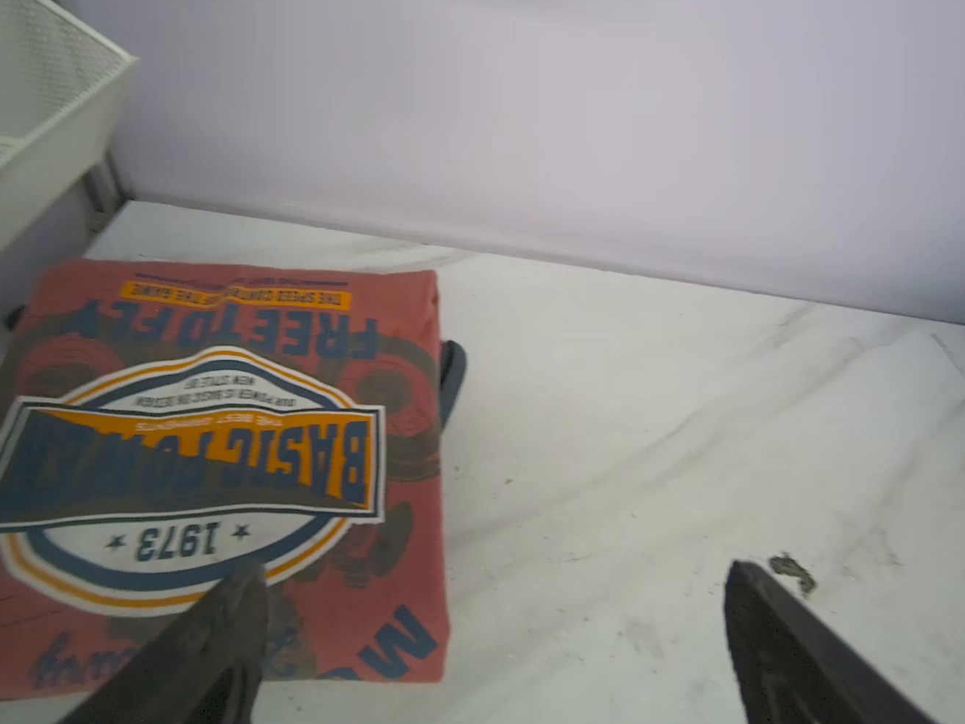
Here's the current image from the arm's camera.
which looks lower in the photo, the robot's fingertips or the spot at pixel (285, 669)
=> The spot at pixel (285, 669).
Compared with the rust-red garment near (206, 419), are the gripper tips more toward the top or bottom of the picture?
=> Bottom.
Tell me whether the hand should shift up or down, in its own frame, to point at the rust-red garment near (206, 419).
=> Down.
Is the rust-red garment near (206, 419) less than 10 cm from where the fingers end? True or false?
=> False.
